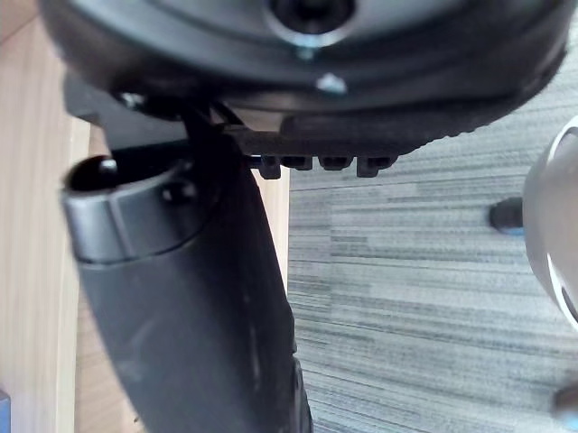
Q: Of the two, the spot at (310, 265) and the spot at (518, 133), which is closest to the camera?
(A) the spot at (518, 133)
(B) the spot at (310, 265)
A: (A) the spot at (518, 133)
Q: Of the two, the spot at (465, 144) and the spot at (266, 304), which is closest to the camera?
(A) the spot at (465, 144)
(B) the spot at (266, 304)
A: (B) the spot at (266, 304)
Q: Of the two, the spot at (201, 196) and the spot at (303, 271), which is closest to the camera?
(A) the spot at (303, 271)
(B) the spot at (201, 196)
A: (B) the spot at (201, 196)
